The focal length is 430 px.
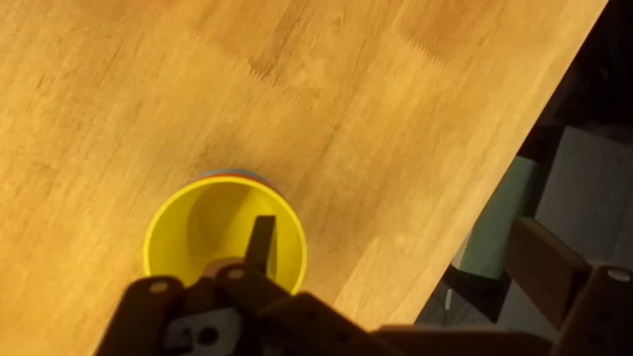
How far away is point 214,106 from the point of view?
0.32m

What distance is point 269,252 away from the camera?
0.430 ft

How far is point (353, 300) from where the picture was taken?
35.7 centimetres

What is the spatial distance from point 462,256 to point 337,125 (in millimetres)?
501

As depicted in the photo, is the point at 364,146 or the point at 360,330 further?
the point at 364,146

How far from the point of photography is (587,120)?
118.5cm

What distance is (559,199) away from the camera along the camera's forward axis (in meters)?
0.70

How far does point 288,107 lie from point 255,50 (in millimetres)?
47

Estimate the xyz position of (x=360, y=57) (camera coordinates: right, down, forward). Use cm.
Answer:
(3.3, -9.1, 33.0)

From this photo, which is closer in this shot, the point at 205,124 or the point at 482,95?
the point at 205,124

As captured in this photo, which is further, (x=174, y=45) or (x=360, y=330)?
(x=174, y=45)

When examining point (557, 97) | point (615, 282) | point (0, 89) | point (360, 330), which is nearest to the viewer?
point (360, 330)

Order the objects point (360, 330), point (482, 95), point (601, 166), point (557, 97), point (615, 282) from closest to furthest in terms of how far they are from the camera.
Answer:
point (360, 330) → point (615, 282) → point (482, 95) → point (601, 166) → point (557, 97)

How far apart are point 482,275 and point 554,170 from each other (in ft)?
0.69

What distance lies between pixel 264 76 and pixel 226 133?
0.05 metres

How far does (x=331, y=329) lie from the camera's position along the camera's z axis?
0.09m

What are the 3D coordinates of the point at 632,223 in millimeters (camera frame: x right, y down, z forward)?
(525, 77, 728)

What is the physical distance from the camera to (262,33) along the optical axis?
1.035 ft

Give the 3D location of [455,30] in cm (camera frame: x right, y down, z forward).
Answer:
(10.8, -11.5, 34.0)

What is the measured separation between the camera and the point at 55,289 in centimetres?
31.5

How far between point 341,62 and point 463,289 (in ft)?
2.00

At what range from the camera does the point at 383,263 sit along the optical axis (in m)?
0.36

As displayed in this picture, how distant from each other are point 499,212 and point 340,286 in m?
0.48
